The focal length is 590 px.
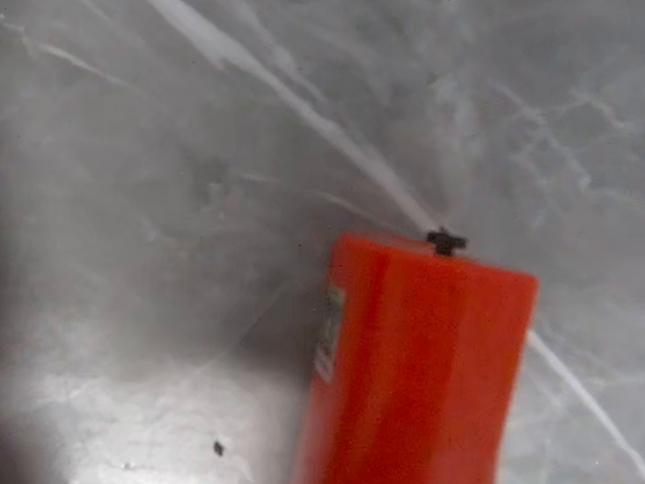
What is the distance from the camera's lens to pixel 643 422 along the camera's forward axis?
150 millimetres

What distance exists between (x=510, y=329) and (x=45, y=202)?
0.086 metres

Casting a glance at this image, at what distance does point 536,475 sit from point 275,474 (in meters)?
0.059

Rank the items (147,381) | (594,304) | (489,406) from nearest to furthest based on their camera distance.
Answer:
(489,406) < (147,381) < (594,304)

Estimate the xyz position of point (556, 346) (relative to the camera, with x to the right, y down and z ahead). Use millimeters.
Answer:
(48, 21, 142)

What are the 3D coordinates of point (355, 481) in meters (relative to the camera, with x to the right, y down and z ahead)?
(0.004, 0.036, 0.098)

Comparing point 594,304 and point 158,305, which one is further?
point 594,304

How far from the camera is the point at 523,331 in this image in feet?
0.337

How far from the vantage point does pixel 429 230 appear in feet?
0.429

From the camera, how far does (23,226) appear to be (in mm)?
110

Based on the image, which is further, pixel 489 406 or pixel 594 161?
pixel 594 161

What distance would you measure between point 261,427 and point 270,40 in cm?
7.5

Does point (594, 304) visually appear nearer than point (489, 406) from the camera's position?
No

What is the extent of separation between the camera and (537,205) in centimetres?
13.6

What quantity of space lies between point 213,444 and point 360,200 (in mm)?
58

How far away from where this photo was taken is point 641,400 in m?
0.149

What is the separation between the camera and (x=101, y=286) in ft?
0.379

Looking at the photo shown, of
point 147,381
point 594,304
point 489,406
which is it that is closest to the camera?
point 489,406

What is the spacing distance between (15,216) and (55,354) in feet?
0.093

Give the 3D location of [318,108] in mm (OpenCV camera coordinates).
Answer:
(-2, -25, 121)

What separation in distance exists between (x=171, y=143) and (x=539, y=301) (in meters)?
0.084

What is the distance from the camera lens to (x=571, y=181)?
0.137m

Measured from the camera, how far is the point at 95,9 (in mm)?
108
